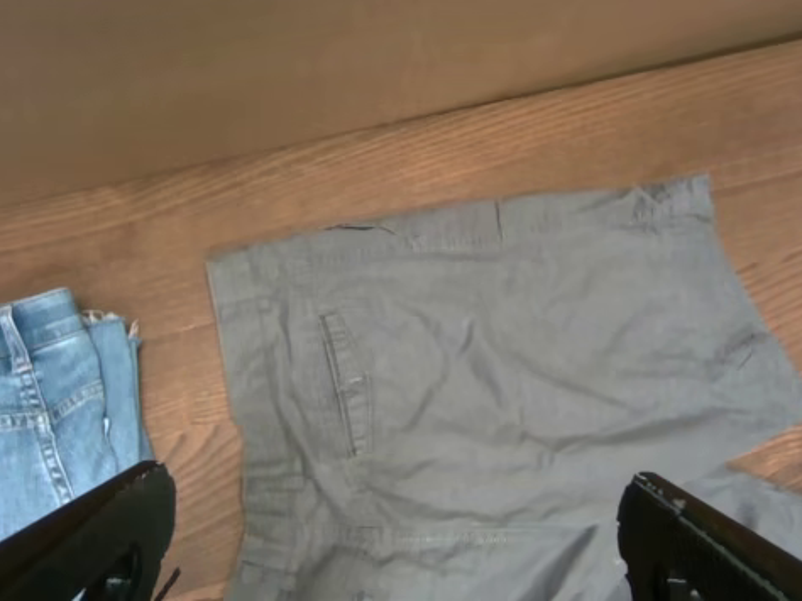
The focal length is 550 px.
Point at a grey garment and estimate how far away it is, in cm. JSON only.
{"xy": [494, 352], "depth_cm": 52.1}
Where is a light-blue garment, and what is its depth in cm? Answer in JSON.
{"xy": [2, 425], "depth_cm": 40.4}
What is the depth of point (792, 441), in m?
0.524
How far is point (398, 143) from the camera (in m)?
0.584
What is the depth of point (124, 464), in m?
0.428
